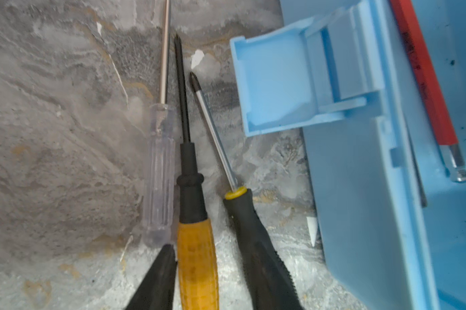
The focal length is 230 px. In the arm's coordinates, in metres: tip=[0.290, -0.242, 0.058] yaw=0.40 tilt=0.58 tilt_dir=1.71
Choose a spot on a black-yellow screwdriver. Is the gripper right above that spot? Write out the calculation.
Black-yellow screwdriver: at (275, 300)
Where the gripper would land: (201, 232)
Error right in the image ≈ 0.013 m
Error up in the image ≈ 0.002 m
Image right, in the arm's axes = (cos(yaw), sin(yaw)) = (cos(0.40), sin(0.40)) = (0.921, 0.389)
Image up, in the arm's axes = (-sin(yaw), cos(yaw)) = (-0.389, 0.921)
Move = error right · image right + error up · image up = 0.013 · (0.921, 0.389) + 0.002 · (-0.389, 0.921) = (0.011, 0.007) m
New position = tip + move = (0.290, -0.242) + (0.011, 0.007) = (0.301, -0.235) m
Length of the move = √(0.011² + 0.007²) = 0.013 m
Lined up (within 0.02 m)? 0.013 < 0.02, so yes
